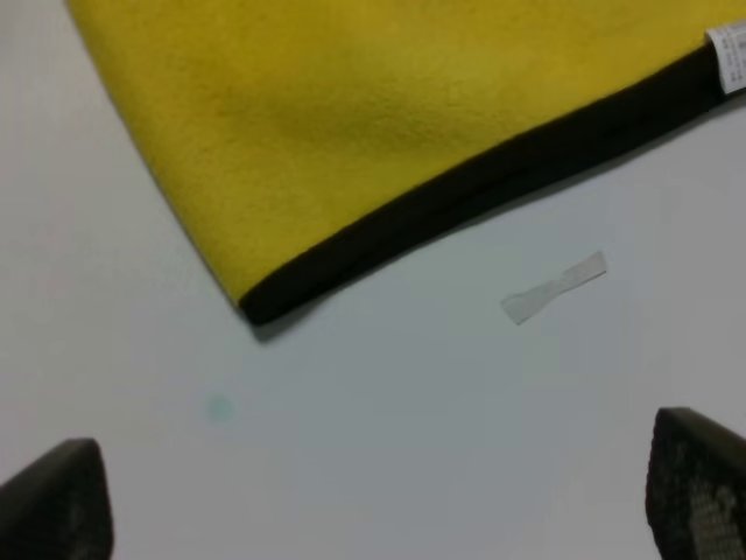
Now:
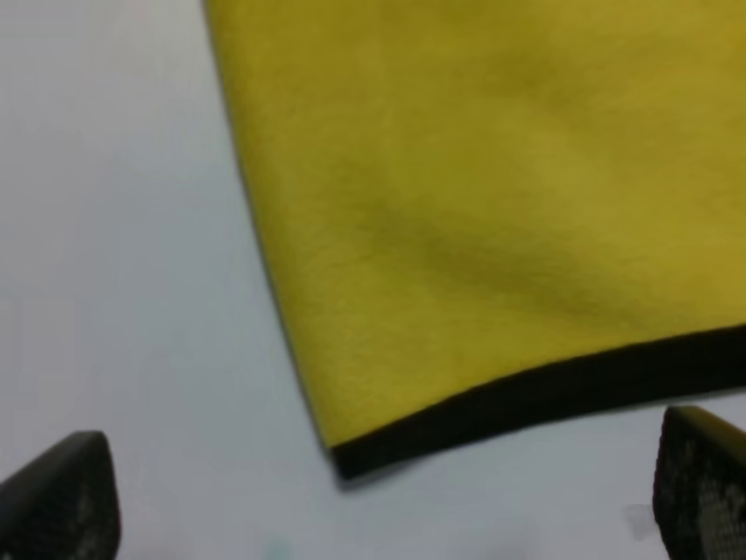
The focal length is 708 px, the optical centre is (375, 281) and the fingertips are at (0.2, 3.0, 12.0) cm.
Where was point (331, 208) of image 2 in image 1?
[189, 102]
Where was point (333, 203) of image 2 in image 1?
[190, 97]
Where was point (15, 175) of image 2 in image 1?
out of view
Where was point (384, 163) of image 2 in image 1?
[222, 53]
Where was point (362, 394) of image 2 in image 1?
[251, 249]
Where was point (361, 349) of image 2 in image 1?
[243, 213]
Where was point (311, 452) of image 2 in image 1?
[227, 315]
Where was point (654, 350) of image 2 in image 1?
[489, 158]
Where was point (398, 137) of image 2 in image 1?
[229, 28]
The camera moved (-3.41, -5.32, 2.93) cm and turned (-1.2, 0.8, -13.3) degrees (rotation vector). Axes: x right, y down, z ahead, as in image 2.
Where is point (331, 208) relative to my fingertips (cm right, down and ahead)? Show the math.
Match in image 1: (189, 102)
Lens distortion: small
Without the rotation = (189, 102) rotated by (1.2, -0.8, 13.3) degrees = (226, 46)
Shift in y = 46 - 208 = -162 px
Pixels from centre = 46 - 281 = -235 px
Depth = (focal length · move down - pixels from centre · move ahead) / shift = (708 · (-5.32) - (-235) · 2.93) / (-162) = (-3766.56 - (-688.55)) / (-162) = -3078.01 / (-162) = 19.0 cm
Right of the camera = (x - centre x) · depth / focal length = (331 - 375) · 19.0 / 708 = -1.2 cm
Down from the camera = (y - centre y) · depth / focal length = (208 - 281) · 19.0 / 708 = -2.0 cm
From the fingertips = (right, down, depth) - fingertips = (-1.2, -2.0, 19.0) - (0.2, 3.0, 12.0) = (-1.4, -5.0, 7.0) cm
Between the fingers? no
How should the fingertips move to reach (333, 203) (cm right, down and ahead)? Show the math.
Match in image 1: (190, 97)
Lens distortion: small
Without the rotation = (190, 97) rotated by (1.2, -0.8, 13.3) degrees = (228, 41)
Shift in y = 41 - 203 = -162 px
Pixels from centre = 41 - 281 = -240 px
Depth = (focal length · move down - pixels from centre · move ahead) / shift = (708 · (-5.32) - (-240) · 2.93) / (-162) = (-3766.56 - (-703.2)) / (-162) = -3063.36 / (-162) = 18.9 cm
Right of the camera = (x - centre x) · depth / focal length = (333 - 375) · 18.9 / 708 = -1.1 cm
Down from the camera = (y - centre y) · depth / focal length = (203 - 281) · 18.9 / 708 = -2.1 cm
From the fingertips = (right, down, depth) - fingertips = (-1.1, -2.1, 18.9) - (0.2, 3.0, 12.0) = (-1.3, -5.1, 6.9) cm
Between the fingers? no
